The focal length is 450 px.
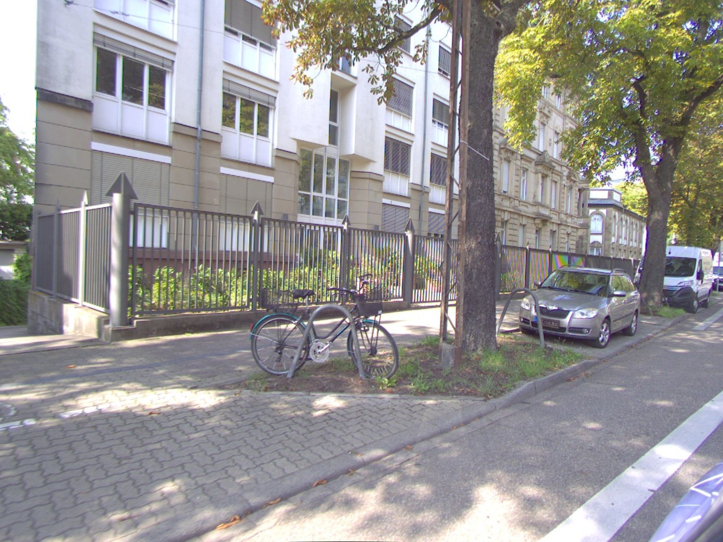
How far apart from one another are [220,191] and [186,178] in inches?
48.7

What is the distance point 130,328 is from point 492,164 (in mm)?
5843

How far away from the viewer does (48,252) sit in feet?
31.9

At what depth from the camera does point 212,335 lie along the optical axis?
7.11 m

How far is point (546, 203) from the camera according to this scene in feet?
111

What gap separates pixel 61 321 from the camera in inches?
330

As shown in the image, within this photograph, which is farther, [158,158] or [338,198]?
[338,198]

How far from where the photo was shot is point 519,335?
850 centimetres

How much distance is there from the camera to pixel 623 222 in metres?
53.3

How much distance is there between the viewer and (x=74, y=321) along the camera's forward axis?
7.84 metres

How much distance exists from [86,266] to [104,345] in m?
2.41

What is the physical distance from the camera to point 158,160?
42.0ft

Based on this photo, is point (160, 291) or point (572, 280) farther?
point (572, 280)

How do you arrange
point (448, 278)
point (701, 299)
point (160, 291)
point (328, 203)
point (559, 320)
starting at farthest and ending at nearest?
1. point (328, 203)
2. point (701, 299)
3. point (559, 320)
4. point (160, 291)
5. point (448, 278)

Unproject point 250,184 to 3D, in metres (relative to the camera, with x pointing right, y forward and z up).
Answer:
(-3.80, 15.17, 2.84)

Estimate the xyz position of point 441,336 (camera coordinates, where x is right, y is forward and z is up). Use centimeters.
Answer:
(131, 743, -104)

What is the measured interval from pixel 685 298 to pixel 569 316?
35.7ft

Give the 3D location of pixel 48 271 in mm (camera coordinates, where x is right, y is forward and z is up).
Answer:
(-6968, 9724, -4)

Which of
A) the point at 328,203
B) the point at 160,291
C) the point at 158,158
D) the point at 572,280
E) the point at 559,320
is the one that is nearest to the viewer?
the point at 160,291

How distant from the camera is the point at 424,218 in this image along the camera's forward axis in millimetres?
22763

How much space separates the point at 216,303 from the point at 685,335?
10.9 m

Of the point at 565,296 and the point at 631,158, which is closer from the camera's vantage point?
the point at 565,296

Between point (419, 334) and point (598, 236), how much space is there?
159 ft
